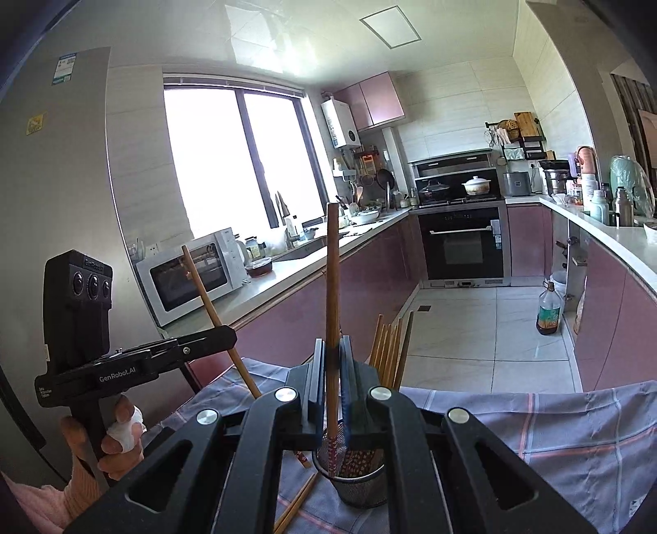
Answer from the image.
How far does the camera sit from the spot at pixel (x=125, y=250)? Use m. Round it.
About 0.4 meters from the camera.
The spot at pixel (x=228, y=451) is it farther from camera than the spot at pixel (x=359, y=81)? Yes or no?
No.
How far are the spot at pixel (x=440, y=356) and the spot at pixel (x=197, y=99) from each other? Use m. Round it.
Best guess: 2.4 meters.
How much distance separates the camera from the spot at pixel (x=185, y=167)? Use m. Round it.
Looks like 1.2 meters.
